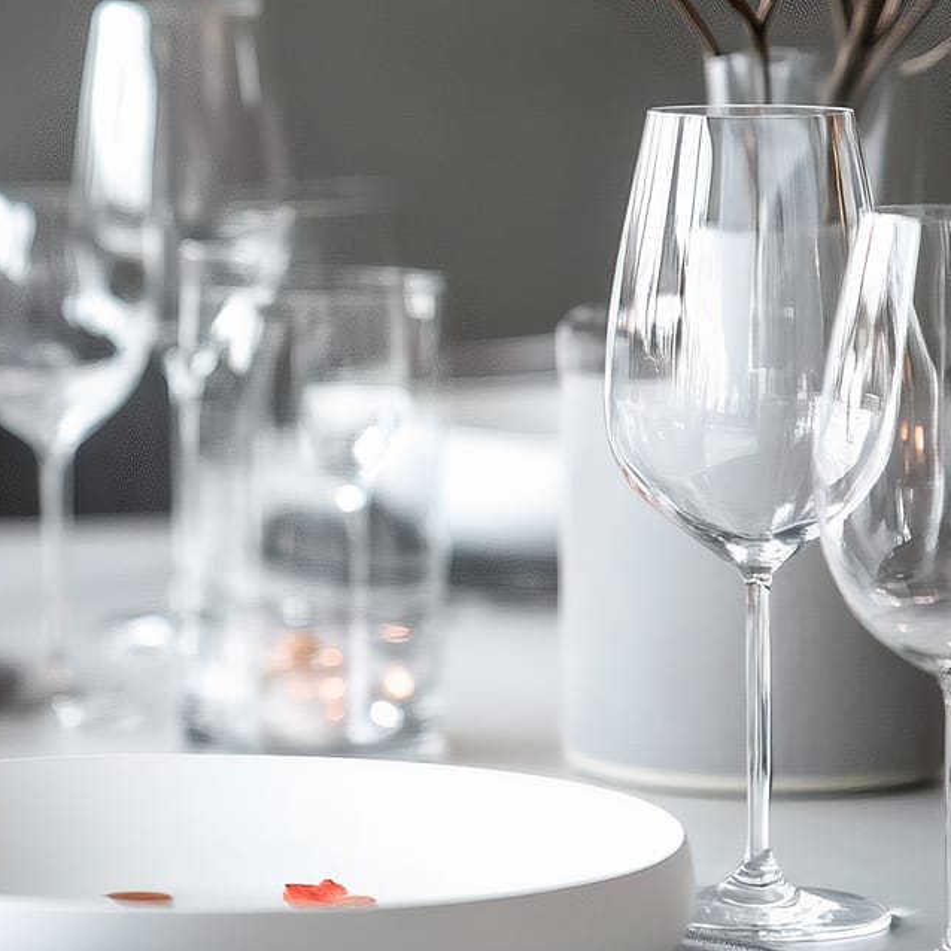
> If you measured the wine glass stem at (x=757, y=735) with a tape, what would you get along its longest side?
3.6 inches
